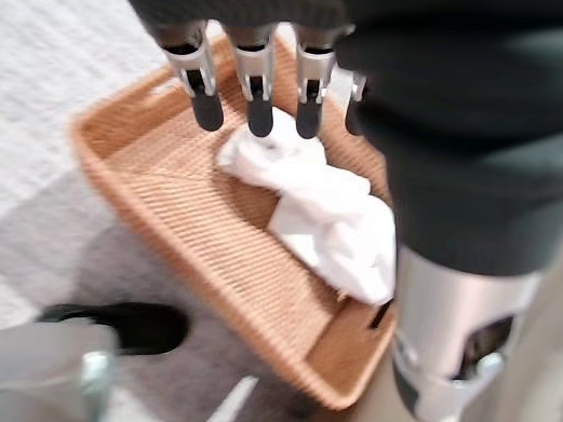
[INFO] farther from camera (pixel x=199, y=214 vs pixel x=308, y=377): pixel x=199, y=214
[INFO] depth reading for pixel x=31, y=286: 42.3 cm
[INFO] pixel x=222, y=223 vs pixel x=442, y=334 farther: pixel x=222, y=223
